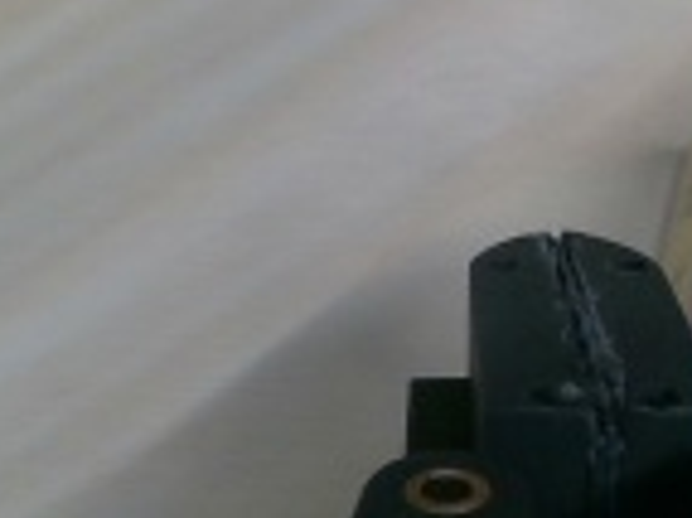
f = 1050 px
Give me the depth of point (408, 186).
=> 12.6 cm
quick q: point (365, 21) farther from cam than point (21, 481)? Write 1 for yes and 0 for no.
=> 1
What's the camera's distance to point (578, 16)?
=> 13.5 cm
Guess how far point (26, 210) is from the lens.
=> 12.4 cm
